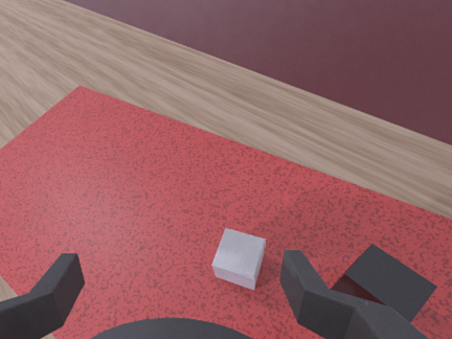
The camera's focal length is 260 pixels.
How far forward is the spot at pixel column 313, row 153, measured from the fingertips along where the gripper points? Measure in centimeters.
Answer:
approximately 12.7 cm
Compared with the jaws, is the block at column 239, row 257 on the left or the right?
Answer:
right
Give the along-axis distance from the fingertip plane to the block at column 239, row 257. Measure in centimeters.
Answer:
approximately 3.1 cm
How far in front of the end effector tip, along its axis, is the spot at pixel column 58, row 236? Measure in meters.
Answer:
approximately 0.094 m
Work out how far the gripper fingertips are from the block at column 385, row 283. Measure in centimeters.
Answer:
approximately 10.8 cm
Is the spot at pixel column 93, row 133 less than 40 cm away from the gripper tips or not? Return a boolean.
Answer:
true
